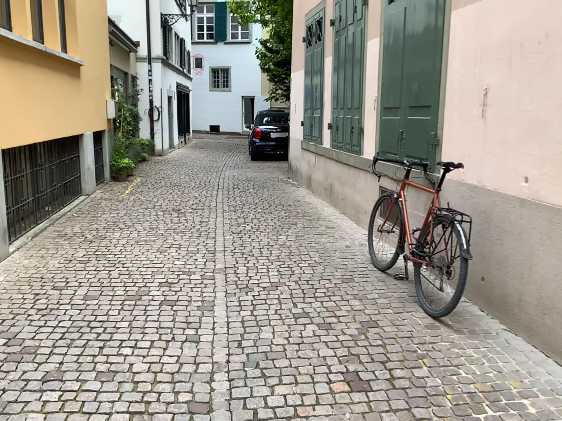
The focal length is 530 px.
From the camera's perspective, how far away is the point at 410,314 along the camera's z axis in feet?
12.6

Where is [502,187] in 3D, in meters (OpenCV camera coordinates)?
(1.47, -0.15, 3.57)

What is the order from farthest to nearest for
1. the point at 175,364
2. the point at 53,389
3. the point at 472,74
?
1. the point at 472,74
2. the point at 175,364
3. the point at 53,389

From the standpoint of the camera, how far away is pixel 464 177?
4.06 meters

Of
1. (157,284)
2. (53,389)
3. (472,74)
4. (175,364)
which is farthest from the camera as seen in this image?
(157,284)

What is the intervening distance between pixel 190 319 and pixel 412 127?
2.70 meters

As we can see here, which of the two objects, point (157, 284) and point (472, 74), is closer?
point (472, 74)

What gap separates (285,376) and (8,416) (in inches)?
55.1

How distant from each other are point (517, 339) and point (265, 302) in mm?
1754

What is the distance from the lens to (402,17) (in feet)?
16.5

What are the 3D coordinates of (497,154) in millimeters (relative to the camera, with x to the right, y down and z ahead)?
(1453, -375, 3617)

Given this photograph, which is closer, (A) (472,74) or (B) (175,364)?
(B) (175,364)

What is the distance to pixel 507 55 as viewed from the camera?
137 inches

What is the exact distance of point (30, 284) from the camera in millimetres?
4260

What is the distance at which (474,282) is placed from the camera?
3.93 metres

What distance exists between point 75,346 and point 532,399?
2.57 meters

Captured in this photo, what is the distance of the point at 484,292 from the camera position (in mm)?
3812

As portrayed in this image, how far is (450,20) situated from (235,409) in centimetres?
334

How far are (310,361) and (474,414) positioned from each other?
939 millimetres

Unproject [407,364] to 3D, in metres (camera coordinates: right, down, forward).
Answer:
(0.73, 0.89, 3.08)

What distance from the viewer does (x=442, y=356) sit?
317cm

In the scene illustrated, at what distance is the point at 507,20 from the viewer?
3.49 meters
